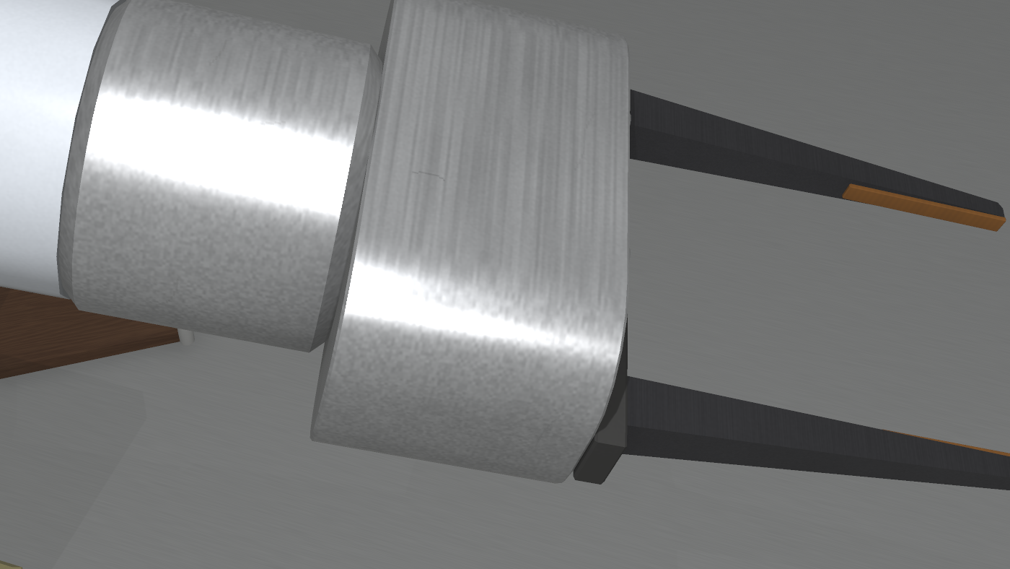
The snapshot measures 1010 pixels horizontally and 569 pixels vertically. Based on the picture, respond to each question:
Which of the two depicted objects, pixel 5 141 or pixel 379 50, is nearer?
pixel 5 141

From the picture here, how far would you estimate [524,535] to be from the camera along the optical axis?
1.451m

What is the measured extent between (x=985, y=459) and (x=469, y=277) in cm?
11.1

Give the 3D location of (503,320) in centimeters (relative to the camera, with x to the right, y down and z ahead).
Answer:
(0.0, 0.6, 22.4)

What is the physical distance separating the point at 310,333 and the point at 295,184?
0.030 metres

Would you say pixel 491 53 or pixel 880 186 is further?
pixel 880 186

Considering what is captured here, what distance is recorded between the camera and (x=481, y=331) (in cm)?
22.4

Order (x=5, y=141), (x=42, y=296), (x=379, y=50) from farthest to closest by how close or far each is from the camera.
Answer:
(x=42, y=296) → (x=379, y=50) → (x=5, y=141)

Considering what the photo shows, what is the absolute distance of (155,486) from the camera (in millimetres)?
1479

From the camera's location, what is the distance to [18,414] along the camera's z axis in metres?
1.541

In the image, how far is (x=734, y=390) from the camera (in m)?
1.602

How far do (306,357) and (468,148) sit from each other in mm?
1399

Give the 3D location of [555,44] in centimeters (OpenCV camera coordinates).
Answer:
(1.0, -4.7, 26.2)

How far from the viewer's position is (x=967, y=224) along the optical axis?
303 millimetres

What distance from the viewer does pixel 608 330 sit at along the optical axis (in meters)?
0.227

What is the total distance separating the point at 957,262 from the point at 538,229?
1645 millimetres

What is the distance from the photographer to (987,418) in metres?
1.586

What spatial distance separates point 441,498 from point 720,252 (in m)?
0.535

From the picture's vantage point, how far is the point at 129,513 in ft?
4.770

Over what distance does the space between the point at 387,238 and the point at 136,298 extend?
0.050 m

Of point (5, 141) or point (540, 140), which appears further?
point (540, 140)

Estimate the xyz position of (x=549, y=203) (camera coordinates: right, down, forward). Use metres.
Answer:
(0.008, -0.014, 0.238)

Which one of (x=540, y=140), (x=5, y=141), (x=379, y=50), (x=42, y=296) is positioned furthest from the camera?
(x=42, y=296)
